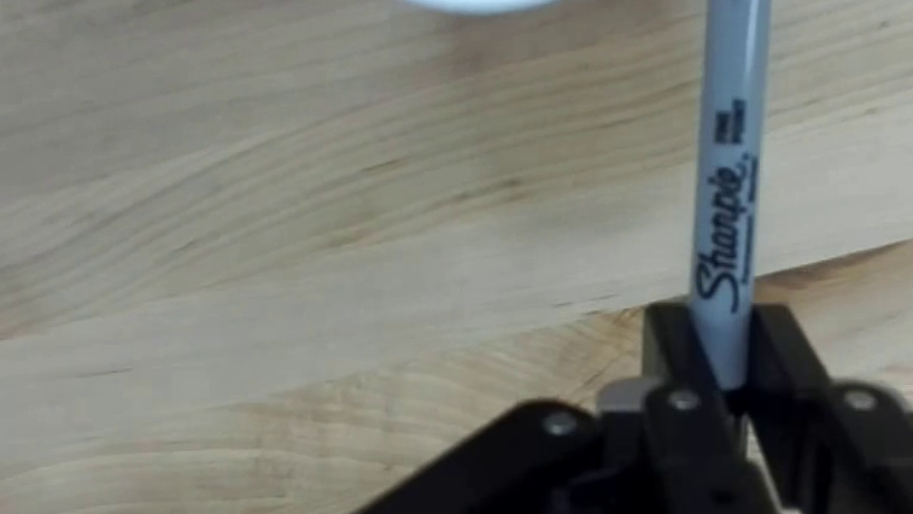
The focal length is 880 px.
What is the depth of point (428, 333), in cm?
29.2
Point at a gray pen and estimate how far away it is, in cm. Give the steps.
Pixel: (720, 301)
Edges: (698, 141), (760, 145)
Apparent size = sqrt((760 - 698)^2 + (145 - 141)^2) = 62 px
True size ≈ 1.1 cm
Distance = focal length * true size / apparent size = 880 * 1.1 / 62 = 15.6 cm
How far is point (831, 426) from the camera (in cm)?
12.3
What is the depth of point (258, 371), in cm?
29.7
